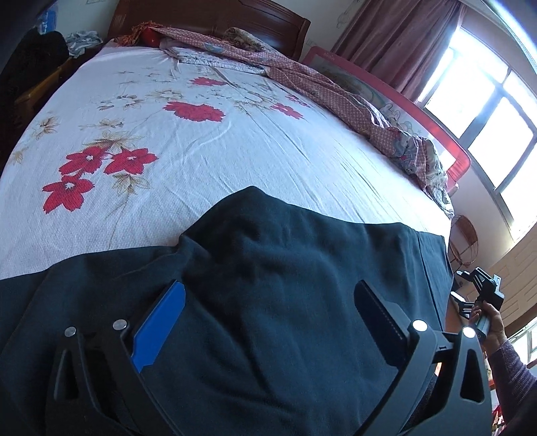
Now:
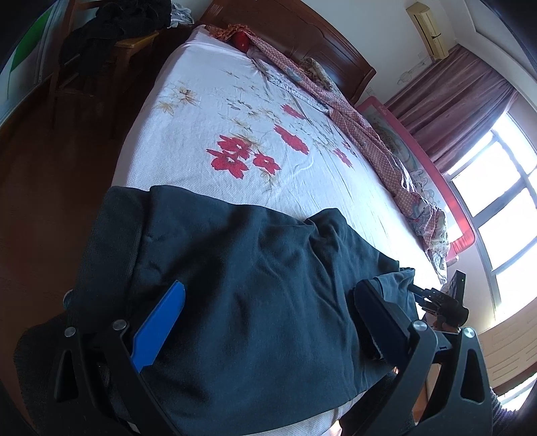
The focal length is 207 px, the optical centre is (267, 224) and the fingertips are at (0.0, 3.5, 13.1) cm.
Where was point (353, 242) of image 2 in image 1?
[309, 231]
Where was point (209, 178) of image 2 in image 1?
[36, 232]
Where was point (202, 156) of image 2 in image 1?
[36, 201]
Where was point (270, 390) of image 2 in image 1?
out of view
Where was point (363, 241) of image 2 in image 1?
[330, 221]
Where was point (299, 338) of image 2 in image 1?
out of view
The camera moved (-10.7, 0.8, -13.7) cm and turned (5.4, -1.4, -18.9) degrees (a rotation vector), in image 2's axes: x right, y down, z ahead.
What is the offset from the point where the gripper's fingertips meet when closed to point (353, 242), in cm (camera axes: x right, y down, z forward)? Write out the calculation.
Match in image 1: (309, 231)
Lens distortion: too large to triangulate
Depth by eye ≈ 30.7 cm
Right of the camera ≈ 13.7 cm
Down from the camera ≈ 2.8 cm
From the fingertips = (right, down, depth) - fingertips = (13.7, 2.8, 30.7) - (0.0, 3.5, 13.1) = (13.7, -0.7, 17.6) cm
Between the fingers? no
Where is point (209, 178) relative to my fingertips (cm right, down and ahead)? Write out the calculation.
Match in image 1: (36, 232)
Lens distortion: too large to triangulate
Depth by eye ≈ 22.4 cm
Right of the camera ≈ -6.5 cm
Down from the camera ≈ -5.3 cm
From the fingertips = (right, down, depth) - fingertips = (-6.5, -5.3, 22.4) - (0.0, 3.5, 13.1) = (-6.5, -8.8, 9.3) cm
Between the fingers? no
